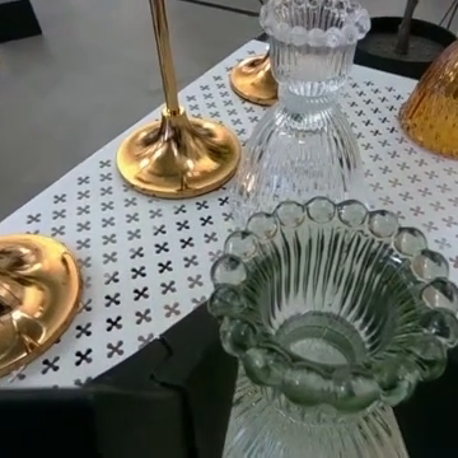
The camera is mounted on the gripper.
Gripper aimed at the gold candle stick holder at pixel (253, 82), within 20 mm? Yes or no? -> no
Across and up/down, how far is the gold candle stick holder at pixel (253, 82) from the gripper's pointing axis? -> left 21 mm, up 56 mm
